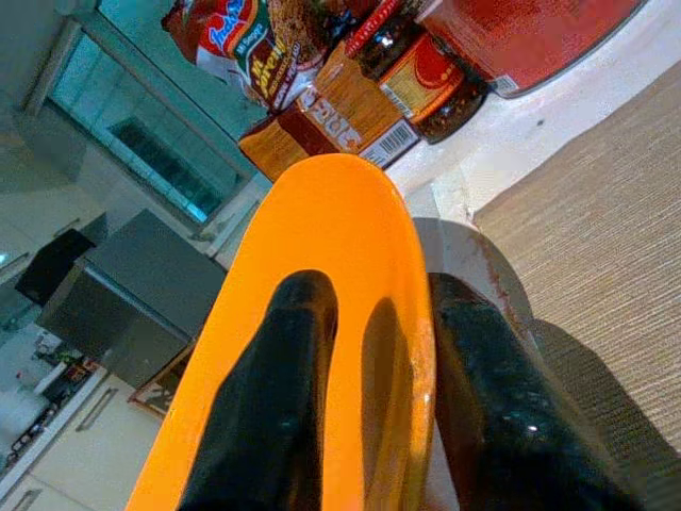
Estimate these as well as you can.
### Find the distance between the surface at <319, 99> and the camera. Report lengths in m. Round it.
roughly 0.40 metres

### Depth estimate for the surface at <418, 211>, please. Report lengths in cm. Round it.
roughly 28 centimetres

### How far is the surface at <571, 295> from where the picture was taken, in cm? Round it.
roughly 13 centimetres

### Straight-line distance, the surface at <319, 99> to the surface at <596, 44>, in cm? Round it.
roughly 23 centimetres

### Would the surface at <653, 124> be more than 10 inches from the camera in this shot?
no

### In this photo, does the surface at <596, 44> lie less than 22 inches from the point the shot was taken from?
yes

